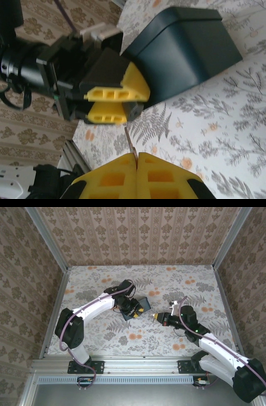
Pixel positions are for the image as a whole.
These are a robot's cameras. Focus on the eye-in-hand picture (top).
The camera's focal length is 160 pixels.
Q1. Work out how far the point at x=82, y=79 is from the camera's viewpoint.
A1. 14.7cm, roughly.

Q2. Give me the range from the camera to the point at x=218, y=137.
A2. 22.4cm or so.

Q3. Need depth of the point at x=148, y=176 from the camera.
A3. Approximately 7.0cm.

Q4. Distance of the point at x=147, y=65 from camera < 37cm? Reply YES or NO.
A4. YES

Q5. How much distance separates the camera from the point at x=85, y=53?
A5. The camera is 16.7cm from the point at x=85, y=53.

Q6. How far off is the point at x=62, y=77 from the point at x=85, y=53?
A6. Around 3.8cm.

